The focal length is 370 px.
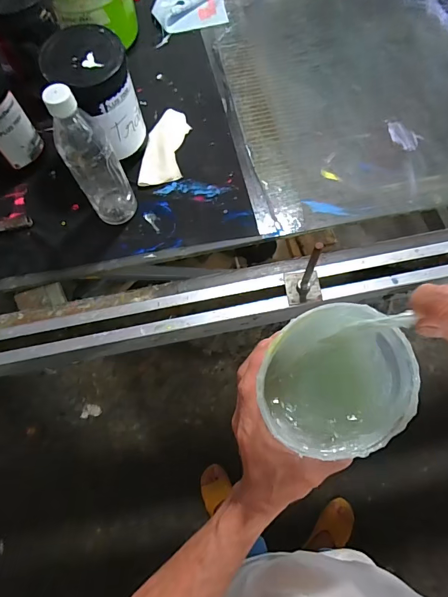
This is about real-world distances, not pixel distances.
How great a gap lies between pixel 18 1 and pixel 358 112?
20.11 inches

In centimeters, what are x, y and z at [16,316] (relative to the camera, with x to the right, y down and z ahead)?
(-28.4, 2.5, 51.1)

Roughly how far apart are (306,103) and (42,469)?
123.5 cm

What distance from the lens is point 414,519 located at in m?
1.04

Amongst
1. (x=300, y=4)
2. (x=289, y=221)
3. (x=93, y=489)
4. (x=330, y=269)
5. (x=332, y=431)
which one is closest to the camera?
(x=332, y=431)

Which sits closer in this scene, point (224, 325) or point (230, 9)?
point (224, 325)

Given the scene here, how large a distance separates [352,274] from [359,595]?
34.3 centimetres

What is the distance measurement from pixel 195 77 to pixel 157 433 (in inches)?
39.17

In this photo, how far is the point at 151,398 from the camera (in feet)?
3.94

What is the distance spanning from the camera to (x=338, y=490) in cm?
108.3

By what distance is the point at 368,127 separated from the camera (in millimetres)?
599

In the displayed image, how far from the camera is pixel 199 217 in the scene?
55.4 centimetres

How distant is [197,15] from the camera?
69.4 centimetres

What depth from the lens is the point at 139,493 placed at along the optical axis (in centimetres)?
114.1

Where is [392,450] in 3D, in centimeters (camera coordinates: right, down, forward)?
(50.1, 45.2, 110.8)

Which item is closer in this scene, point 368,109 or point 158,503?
point 368,109

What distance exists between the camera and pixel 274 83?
0.64m

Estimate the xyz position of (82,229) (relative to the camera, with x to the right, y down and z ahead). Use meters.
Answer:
(-0.210, -0.103, 0.556)

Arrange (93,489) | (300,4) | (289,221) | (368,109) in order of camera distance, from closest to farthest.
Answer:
(289,221), (368,109), (300,4), (93,489)

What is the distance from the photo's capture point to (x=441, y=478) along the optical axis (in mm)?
1069

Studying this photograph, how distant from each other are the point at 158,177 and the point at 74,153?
159mm

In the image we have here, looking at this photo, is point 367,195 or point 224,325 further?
point 367,195

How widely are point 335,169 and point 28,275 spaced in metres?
0.48
